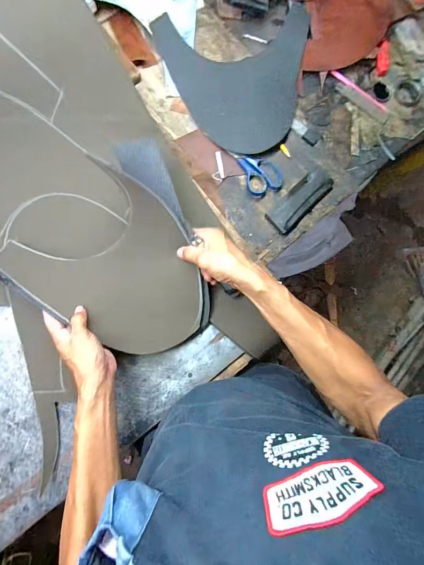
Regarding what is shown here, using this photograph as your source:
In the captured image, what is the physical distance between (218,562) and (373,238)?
1.661 m

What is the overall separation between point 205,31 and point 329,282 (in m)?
1.167

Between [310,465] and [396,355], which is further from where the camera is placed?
[396,355]

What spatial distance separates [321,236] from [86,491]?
1231 millimetres

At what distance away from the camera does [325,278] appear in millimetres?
1429

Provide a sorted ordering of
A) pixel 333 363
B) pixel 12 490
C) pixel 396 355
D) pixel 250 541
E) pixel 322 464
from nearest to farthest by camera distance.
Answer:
pixel 250 541
pixel 322 464
pixel 333 363
pixel 12 490
pixel 396 355

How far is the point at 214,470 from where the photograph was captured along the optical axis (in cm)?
28.4

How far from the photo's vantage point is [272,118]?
56.0 cm

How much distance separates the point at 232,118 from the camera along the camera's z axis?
1.846ft

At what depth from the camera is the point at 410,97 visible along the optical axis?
620 mm

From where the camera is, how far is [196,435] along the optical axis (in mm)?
340

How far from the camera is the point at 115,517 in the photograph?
0.862ft

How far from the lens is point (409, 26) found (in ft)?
2.024

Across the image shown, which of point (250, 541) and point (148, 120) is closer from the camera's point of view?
point (250, 541)

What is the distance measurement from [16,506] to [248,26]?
969mm

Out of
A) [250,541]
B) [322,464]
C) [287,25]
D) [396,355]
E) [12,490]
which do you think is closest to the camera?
[250,541]

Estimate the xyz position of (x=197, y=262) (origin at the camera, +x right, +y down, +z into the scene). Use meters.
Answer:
(-0.021, -0.029, 0.406)

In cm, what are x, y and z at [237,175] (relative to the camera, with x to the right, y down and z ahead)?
(4.8, -20.8, 55.2)

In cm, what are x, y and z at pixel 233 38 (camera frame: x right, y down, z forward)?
(4.3, -49.2, 57.5)

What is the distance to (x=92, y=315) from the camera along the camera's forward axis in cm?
51.6

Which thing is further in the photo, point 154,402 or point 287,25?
point 287,25

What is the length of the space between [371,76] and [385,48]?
0.180ft

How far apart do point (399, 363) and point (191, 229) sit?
146.0cm
